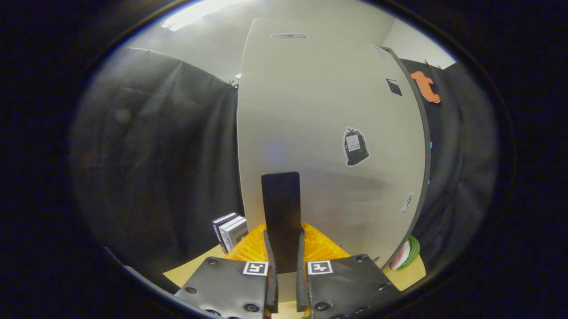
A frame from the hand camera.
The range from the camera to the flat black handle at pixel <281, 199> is 117 mm.
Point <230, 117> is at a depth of 871 mm.
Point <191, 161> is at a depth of 665 mm.
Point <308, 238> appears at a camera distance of 110 mm.
